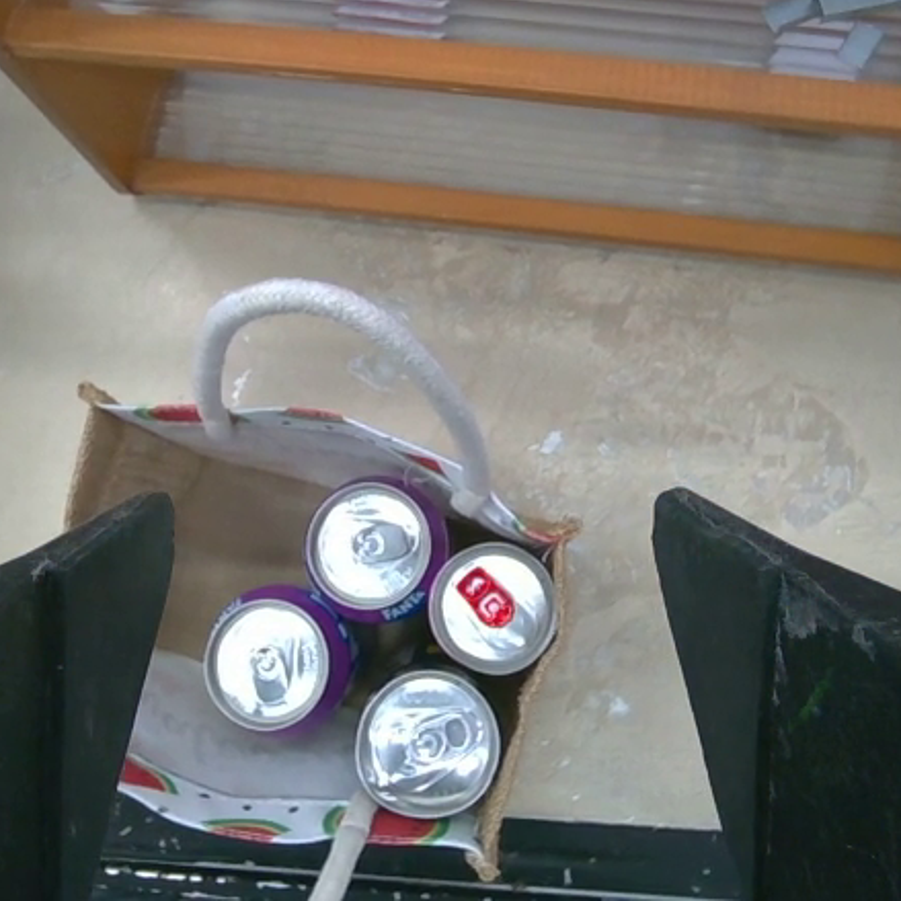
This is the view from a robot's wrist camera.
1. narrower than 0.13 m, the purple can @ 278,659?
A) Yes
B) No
A
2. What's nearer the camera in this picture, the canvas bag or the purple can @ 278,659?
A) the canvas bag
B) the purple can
B
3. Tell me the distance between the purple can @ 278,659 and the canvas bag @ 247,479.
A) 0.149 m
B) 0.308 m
A
